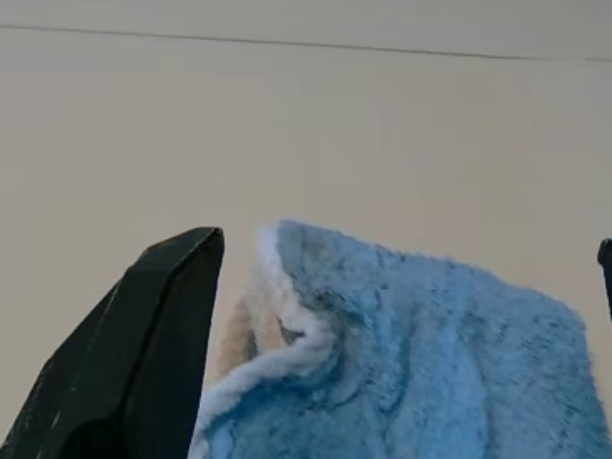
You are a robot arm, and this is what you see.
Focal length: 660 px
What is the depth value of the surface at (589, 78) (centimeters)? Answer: 42.0
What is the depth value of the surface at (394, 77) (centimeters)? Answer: 41.4
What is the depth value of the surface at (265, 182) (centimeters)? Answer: 32.6
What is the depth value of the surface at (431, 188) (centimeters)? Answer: 32.3
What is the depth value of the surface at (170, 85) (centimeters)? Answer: 39.0
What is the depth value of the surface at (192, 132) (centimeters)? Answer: 35.5
